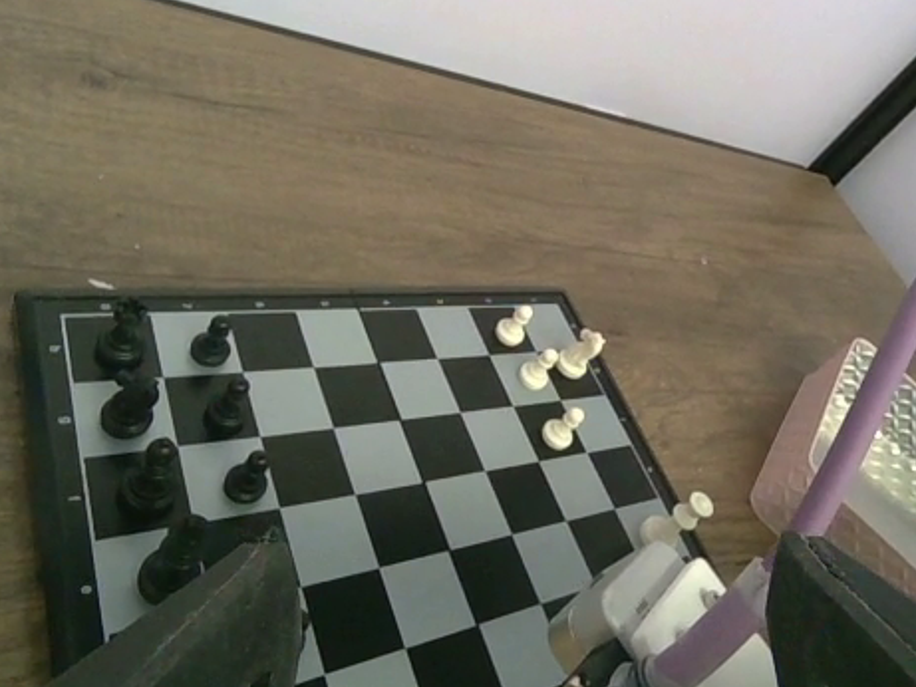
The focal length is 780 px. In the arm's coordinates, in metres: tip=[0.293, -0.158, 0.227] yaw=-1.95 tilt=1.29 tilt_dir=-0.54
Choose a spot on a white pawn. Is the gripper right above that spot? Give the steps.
White pawn: at (559, 429)
Where the gripper would land: below the image
Error right in the image ≈ 0.117 m
Error up in the image ≈ 0.193 m
Image right, in the arm's axes = (cos(yaw), sin(yaw)) = (cos(-1.95), sin(-1.95)) = (-0.370, -0.929)
Image up, in the arm's axes = (-sin(yaw), cos(yaw)) = (0.929, -0.370)
Move = error right × image right + error up × image up = 0.117 × (-0.370, -0.929) + 0.193 × (0.929, -0.370) = (0.136, -0.180) m
Target = tip + move = (0.293, -0.158) + (0.136, -0.180) = (0.429, -0.338) m
Length of the move = √(0.136² + (-0.180)²) = 0.226 m
Lined up (within 0.02 m)? 0.226 ≥ 0.02, so no
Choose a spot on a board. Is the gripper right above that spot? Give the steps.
Board: at (440, 533)
Where the gripper would land: below the image
Error right in the image ≈ 0.063 m
Error up in the image ≈ 0.125 m
Image right, in the arm's axes = (cos(yaw), sin(yaw)) = (cos(-1.95), sin(-1.95)) = (-0.370, -0.929)
Image up, in the arm's axes = (-sin(yaw), cos(yaw)) = (0.929, -0.370)
Move = error right × image right + error up × image up = 0.063 × (-0.370, -0.929) + 0.125 × (0.929, -0.370) = (0.093, -0.105) m
Target = tip + move = (0.293, -0.158) + (0.093, -0.105) = (0.386, -0.263) m
Length of the move = √(0.093² + (-0.105)²) = 0.140 m
Lined up (within 0.02 m)? 0.140 ≥ 0.02, so no
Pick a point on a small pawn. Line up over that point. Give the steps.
Small pawn: at (533, 374)
Where the gripper would land: below the image
Error right in the image ≈ 0.104 m
Error up in the image ≈ 0.225 m
Image right, in the arm's axes = (cos(yaw), sin(yaw)) = (cos(-1.95), sin(-1.95)) = (-0.370, -0.929)
Image up, in the arm's axes = (-sin(yaw), cos(yaw)) = (0.929, -0.370)
Move = error right × image right + error up × image up = 0.104 × (-0.370, -0.929) + 0.225 × (0.929, -0.370) = (0.171, -0.180) m
Target = tip + move = (0.293, -0.158) + (0.171, -0.180) = (0.464, -0.338) m
Length of the move = √(0.171² + (-0.180)²) = 0.248 m
Already lined up (within 0.02 m)? 0.248 ≥ 0.02, so no
